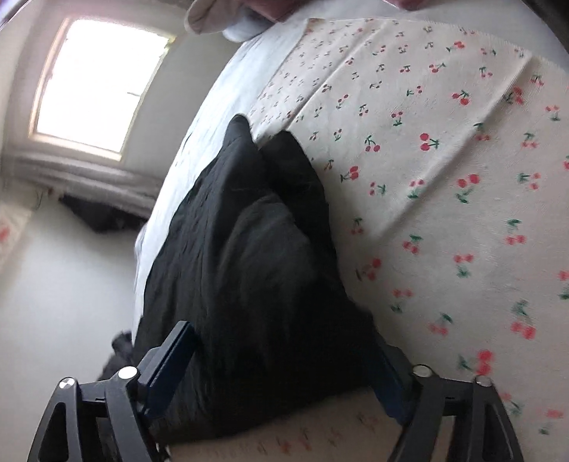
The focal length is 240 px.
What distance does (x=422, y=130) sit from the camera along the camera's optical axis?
0.128 metres

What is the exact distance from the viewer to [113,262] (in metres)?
1.856

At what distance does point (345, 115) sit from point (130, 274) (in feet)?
7.600

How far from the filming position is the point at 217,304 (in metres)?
0.105

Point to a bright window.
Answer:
(92, 79)

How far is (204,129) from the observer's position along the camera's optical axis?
2.466ft

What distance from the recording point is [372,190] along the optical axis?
151 mm

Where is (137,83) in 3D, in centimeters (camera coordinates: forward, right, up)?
(162.8, -134.1, 144.5)

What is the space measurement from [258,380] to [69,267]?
233.2cm

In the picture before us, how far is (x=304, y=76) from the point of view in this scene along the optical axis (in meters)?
0.281

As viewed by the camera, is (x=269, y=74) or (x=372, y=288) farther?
(x=269, y=74)

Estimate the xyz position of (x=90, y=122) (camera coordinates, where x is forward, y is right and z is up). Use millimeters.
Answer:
(1642, -1931, 1182)

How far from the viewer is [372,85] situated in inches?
6.90

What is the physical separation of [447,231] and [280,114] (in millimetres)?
263

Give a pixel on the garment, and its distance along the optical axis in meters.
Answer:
[223,245], 0.129 meters

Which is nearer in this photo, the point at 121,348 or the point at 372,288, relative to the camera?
the point at 372,288

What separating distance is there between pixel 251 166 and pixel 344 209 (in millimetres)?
74

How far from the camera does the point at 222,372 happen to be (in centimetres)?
10.0

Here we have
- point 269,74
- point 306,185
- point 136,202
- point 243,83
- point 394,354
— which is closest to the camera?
point 394,354
